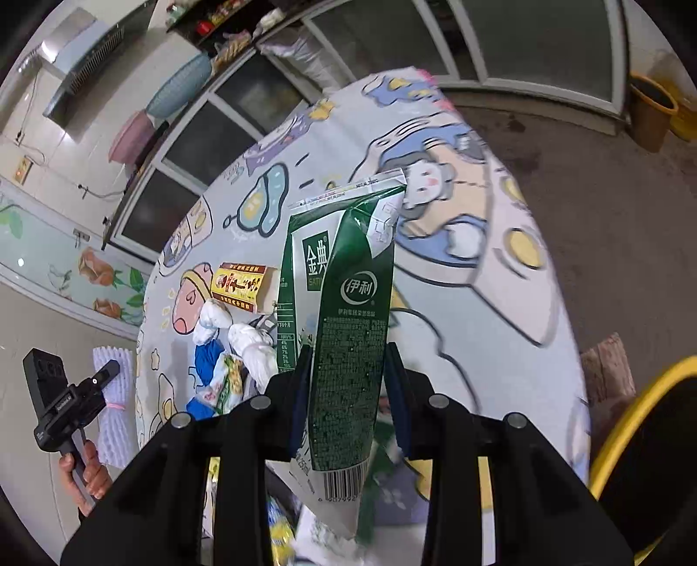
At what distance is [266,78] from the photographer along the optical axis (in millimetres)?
1214

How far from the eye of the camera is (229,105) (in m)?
1.142

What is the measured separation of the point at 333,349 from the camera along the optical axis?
3.96 inches

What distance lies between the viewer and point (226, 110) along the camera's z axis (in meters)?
1.145

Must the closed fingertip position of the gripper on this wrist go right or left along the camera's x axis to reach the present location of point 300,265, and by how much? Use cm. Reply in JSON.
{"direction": "left", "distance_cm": 2.4}

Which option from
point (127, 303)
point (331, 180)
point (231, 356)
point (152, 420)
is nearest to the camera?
point (231, 356)

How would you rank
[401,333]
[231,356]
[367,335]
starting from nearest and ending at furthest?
[367,335] → [401,333] → [231,356]

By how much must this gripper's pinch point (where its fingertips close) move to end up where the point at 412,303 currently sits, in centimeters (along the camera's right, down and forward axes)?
(5.4, -1.9, 9.7)

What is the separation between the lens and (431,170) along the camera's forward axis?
264mm

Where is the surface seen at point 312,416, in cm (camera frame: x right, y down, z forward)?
(-1.4, 5.2, 9.5)

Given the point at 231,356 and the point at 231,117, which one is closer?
the point at 231,356

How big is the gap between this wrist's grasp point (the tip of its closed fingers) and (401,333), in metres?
0.103

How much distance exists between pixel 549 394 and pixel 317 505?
6.90 inches

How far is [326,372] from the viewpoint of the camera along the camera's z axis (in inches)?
3.91

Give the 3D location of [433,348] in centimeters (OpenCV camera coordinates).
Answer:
(6.7, 5.2, 20.4)

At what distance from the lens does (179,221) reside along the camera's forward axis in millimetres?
1231

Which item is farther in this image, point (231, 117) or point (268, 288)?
point (231, 117)

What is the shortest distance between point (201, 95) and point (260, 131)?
454 millimetres

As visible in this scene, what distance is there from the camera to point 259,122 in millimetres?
1348

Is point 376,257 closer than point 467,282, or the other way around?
point 376,257

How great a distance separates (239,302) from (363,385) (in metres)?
0.244

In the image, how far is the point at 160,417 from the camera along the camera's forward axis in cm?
38.6

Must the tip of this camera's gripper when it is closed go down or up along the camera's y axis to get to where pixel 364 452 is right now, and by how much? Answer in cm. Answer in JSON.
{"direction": "down", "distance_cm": 3.8}

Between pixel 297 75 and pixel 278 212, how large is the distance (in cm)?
147.3

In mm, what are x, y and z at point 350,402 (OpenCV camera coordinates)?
(0, 48, 100)

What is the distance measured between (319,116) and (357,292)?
46.1cm

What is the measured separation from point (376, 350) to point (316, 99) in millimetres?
1795
